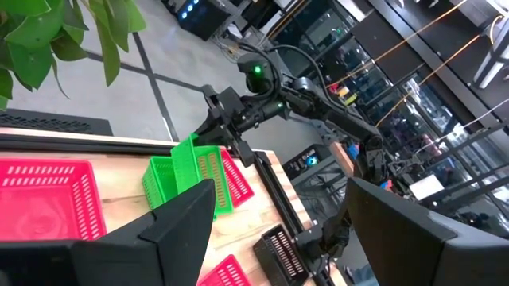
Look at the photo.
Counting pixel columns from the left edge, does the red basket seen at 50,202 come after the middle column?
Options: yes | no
no
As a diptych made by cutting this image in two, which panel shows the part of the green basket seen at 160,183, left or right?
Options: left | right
left
